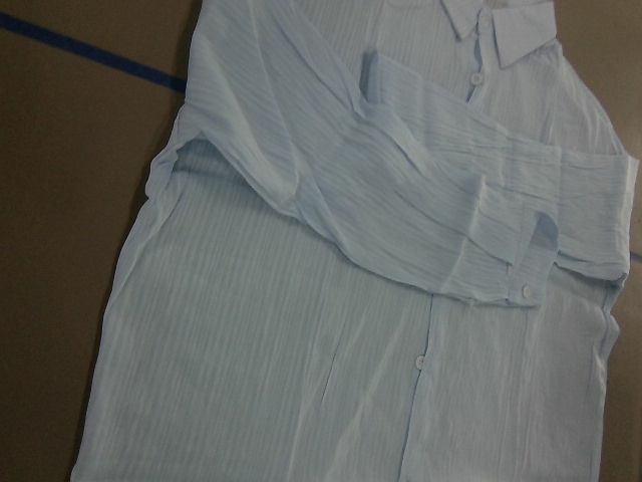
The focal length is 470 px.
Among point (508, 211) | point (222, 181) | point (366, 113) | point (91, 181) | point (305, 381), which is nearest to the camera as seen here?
point (91, 181)

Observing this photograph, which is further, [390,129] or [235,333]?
[390,129]

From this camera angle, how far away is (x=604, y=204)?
0.565 metres

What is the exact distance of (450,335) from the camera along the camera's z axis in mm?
438

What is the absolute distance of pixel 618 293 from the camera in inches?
22.49

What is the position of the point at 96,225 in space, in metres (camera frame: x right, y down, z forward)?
(-0.143, -0.012, 0.296)

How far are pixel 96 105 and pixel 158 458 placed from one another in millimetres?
233

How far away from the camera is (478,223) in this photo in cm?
46.3

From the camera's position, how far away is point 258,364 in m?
0.344

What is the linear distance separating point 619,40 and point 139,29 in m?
0.622

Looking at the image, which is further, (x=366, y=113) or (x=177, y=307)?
(x=366, y=113)

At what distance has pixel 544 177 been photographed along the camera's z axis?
52.0cm

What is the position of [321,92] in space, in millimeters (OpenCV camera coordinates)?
(0, -124, 385)

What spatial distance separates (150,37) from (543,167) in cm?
41.9

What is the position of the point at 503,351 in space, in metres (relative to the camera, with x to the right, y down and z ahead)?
(0.183, 0.109, 0.471)

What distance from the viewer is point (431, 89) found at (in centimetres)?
44.4

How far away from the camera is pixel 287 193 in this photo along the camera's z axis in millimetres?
355

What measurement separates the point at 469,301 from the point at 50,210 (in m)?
0.360

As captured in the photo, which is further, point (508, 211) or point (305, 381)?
point (508, 211)

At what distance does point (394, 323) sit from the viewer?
0.408 meters

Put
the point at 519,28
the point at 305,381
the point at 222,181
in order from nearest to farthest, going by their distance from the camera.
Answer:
1. the point at 222,181
2. the point at 305,381
3. the point at 519,28

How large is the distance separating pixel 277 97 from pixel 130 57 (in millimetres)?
108

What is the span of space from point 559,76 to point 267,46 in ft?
1.227
